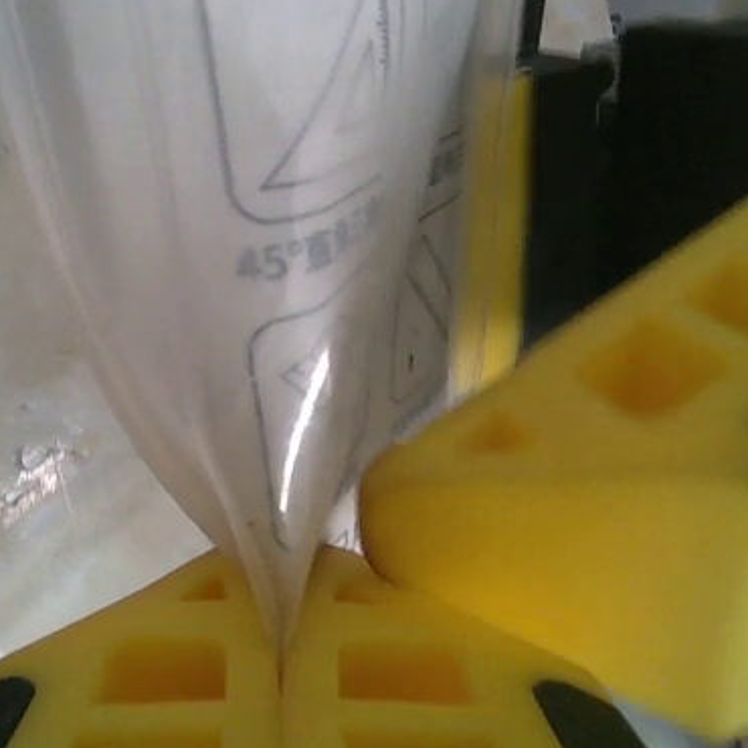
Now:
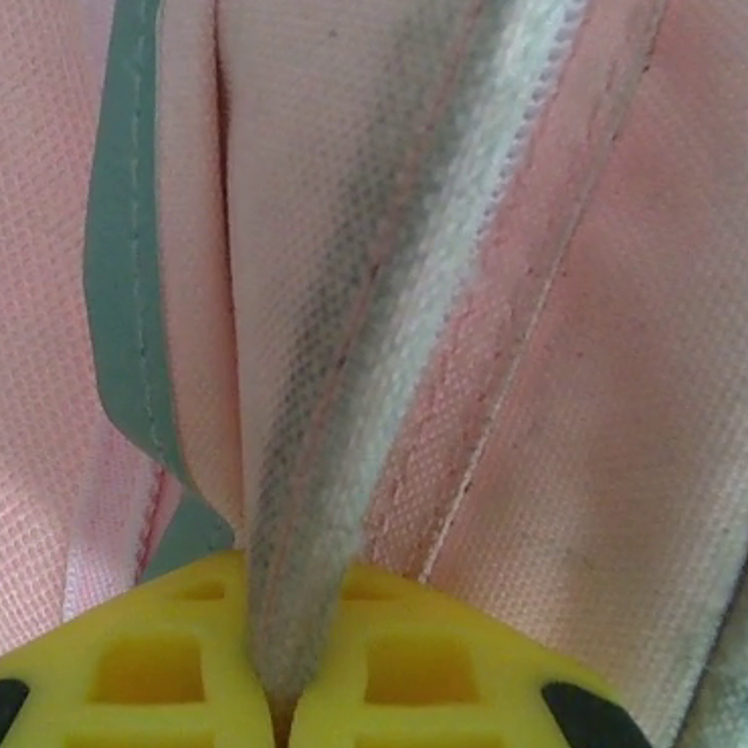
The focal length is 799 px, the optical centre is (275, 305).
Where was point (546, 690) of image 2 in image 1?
on the gripper
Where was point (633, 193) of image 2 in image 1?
out of view
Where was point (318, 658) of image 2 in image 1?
on the gripper
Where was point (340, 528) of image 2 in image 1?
moved
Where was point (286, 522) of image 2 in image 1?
moved
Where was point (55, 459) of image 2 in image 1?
out of view
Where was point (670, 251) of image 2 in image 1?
out of view
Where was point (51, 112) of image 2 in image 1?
out of view
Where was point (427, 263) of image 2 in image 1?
out of view
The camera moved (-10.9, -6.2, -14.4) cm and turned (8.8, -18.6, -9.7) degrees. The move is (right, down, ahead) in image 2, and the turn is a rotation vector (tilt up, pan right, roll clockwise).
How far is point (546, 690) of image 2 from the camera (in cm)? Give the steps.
Match in image 1: it moves with the camera, so can't triangulate
Depth ≈ 6.3 cm
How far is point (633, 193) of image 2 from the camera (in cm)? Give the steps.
Match in image 1: out of view, so can't triangulate
Depth ≈ 8.2 cm
